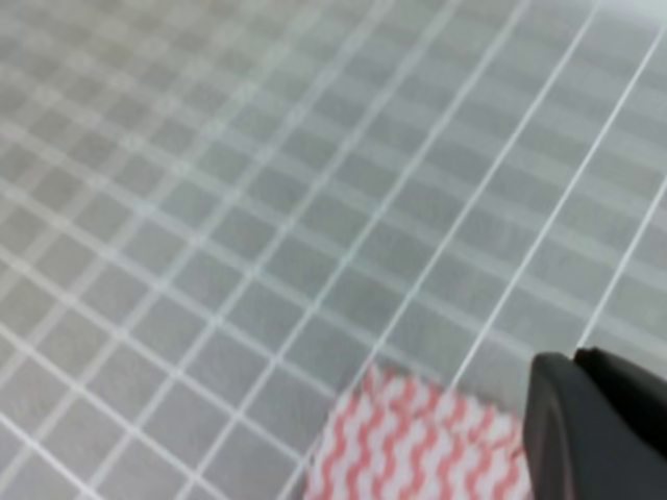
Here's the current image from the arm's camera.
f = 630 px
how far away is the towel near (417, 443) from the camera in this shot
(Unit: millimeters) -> 325
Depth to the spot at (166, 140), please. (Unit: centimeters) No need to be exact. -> 45
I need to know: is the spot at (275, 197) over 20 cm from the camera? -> yes
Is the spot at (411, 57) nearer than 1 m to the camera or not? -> yes
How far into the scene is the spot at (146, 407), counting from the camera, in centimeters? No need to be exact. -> 36
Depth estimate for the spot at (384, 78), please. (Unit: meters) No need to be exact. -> 0.45
